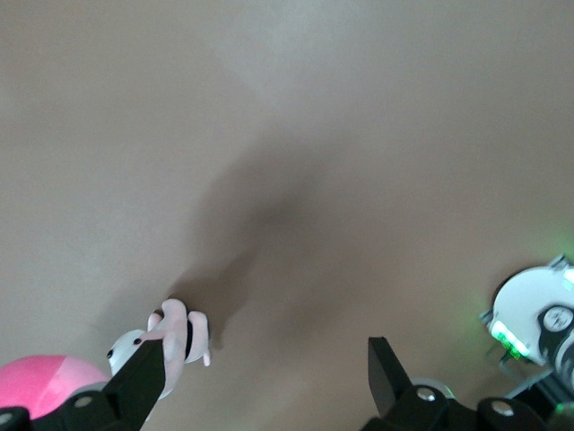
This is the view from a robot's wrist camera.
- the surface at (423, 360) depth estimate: 71.4 centimeters
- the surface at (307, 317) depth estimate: 67.7 centimeters
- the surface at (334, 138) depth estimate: 56.1 centimeters
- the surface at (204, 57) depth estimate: 52.0 centimeters
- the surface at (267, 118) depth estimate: 55.1 centimeters
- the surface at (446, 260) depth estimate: 63.6 centimeters
